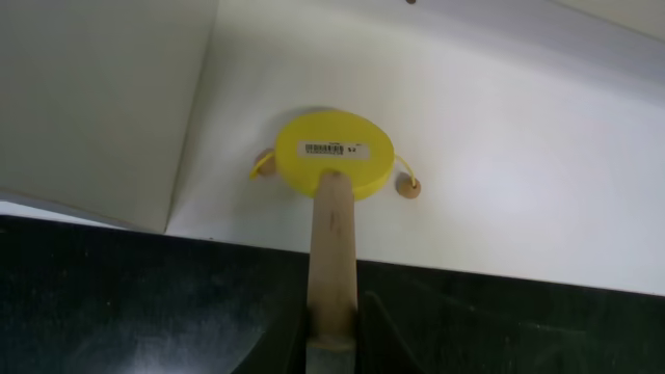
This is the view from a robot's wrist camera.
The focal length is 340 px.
**Answer this for the image: the white shelf floor near x=499, y=187 closer to the camera than the yellow rattle drum near x=333, y=154?**
no

**Has the surface at x=616, y=188 got more than 0.091 m of space between it and the camera?**
yes

**camera to the surface at x=522, y=293 distance pls
[meters]**
0.292 m

**From the camera, how far is the surface at x=444, y=68? [meters]**
0.202 m

